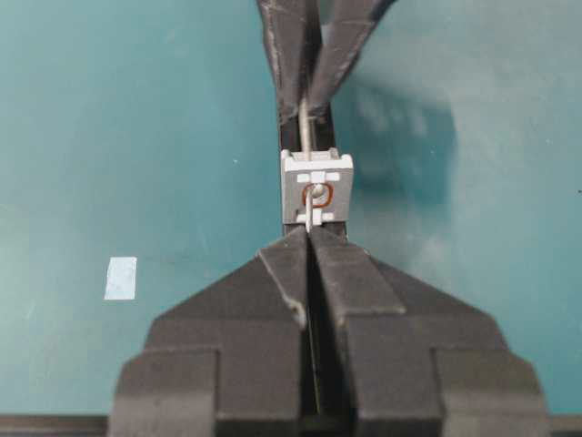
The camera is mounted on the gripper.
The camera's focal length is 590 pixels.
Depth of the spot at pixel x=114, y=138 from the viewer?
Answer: It's 254 millimetres away.
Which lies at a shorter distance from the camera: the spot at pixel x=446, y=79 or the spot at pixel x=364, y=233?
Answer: The nearer one is the spot at pixel x=364, y=233.
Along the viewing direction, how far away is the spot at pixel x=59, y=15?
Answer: The spot at pixel x=59, y=15 sits about 301 millimetres away.
